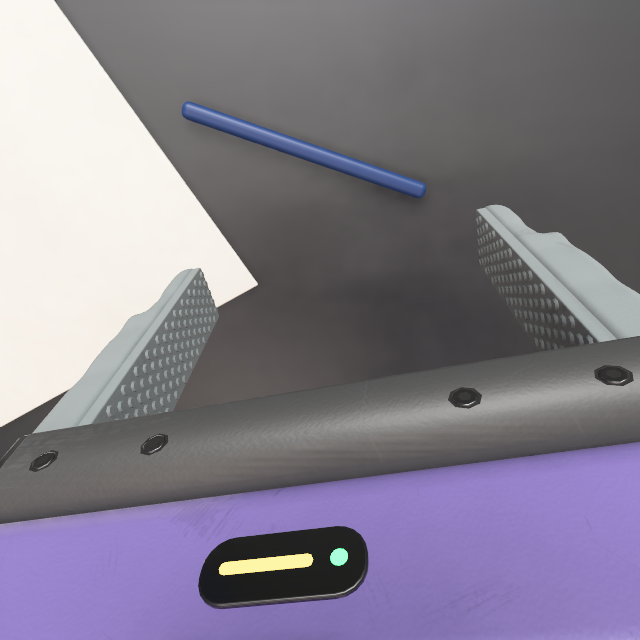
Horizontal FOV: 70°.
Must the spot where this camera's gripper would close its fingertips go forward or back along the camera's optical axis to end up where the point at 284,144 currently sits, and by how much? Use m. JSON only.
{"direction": "forward", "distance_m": 0.128}

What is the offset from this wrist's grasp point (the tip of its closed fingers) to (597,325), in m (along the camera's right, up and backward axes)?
(0.050, -0.023, 0.091)

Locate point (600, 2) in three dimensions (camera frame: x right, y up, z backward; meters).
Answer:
(0.170, 0.192, -0.274)

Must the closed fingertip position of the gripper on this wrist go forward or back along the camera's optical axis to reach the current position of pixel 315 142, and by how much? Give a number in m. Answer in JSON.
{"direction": "forward", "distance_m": 0.136}

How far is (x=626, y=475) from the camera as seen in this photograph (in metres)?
0.050

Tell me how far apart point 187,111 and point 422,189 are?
0.560ft

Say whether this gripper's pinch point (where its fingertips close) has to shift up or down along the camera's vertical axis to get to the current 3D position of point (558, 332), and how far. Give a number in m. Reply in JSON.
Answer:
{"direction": "down", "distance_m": 0.025}

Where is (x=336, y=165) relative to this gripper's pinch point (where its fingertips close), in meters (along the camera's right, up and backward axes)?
(0.004, 0.087, -0.134)

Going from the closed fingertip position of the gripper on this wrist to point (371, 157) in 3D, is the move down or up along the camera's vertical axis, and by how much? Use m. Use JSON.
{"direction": "up", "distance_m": 0.094}

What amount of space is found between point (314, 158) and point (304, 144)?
11 millimetres

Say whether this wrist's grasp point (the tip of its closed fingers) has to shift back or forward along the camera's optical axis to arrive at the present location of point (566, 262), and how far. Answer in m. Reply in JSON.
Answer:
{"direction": "back", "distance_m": 0.067}

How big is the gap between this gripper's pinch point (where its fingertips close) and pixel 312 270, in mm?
186

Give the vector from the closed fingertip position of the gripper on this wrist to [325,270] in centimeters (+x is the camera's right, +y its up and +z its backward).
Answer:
(-0.3, 1.8, -18.4)

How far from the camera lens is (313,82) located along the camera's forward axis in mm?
302

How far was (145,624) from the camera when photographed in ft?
0.157

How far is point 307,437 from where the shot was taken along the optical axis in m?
0.068

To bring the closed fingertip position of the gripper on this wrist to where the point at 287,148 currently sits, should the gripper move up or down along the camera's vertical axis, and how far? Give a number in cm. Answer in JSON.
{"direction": "up", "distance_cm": 9.7}

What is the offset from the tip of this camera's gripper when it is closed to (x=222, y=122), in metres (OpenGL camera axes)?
(-0.074, 0.113, -0.123)

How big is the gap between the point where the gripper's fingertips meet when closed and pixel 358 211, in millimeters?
171
